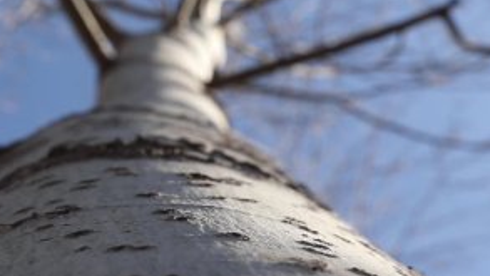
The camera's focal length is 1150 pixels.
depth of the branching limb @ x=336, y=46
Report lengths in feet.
6.7
